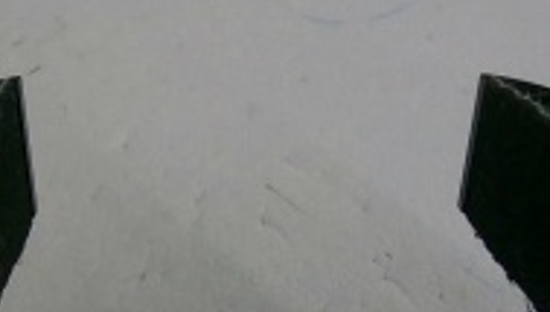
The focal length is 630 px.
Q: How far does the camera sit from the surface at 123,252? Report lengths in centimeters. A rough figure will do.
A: 16 centimeters or so.
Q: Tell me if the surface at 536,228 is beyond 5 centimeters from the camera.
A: Yes.
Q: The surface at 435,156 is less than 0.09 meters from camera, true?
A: No.
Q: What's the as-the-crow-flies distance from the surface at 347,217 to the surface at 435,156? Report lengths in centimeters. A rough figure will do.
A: 3 centimeters
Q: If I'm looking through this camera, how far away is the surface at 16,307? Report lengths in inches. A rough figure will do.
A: Somewhere near 6 inches.
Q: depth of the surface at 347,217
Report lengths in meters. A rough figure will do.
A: Maybe 0.17 meters.
